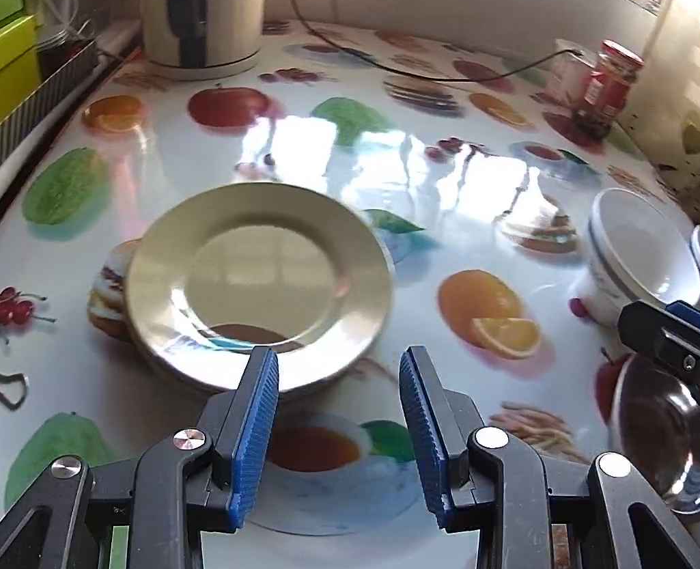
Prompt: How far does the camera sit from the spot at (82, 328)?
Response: roughly 218 mm

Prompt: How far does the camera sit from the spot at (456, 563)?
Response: roughly 178 mm

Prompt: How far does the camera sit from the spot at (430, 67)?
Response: roughly 521 mm

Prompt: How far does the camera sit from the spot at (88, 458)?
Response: roughly 176 mm

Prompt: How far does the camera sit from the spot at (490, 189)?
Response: roughly 364 mm

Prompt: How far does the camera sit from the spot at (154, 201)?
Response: roughly 286 mm

